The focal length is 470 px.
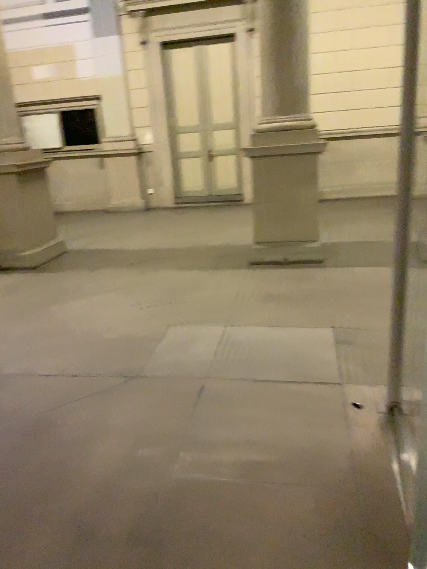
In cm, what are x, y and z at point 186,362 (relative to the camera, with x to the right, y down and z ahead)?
(-18, 59, 330)

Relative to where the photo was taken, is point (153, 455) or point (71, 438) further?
point (71, 438)

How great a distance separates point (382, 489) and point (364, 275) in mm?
2897

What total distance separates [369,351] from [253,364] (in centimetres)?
81

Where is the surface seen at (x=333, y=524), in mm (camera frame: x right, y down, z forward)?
(481, 979, 1873)

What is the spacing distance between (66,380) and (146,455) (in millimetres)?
1063

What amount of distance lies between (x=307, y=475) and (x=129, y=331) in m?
2.14

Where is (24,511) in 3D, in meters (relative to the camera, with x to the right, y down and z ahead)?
(-0.82, 1.02, 2.06)

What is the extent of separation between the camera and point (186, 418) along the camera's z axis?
265 centimetres

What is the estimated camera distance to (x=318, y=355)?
3.25 metres

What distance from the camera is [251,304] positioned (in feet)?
14.0

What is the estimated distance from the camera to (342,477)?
6.89ft

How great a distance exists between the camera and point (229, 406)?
8.95ft

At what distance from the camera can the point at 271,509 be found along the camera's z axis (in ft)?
6.48

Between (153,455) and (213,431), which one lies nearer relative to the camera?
(153,455)

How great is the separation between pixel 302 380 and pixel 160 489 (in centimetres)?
119

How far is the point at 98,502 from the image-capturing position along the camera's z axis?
6.80 feet

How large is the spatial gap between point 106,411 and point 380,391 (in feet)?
5.27

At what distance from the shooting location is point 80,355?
3521mm

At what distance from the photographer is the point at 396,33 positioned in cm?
279
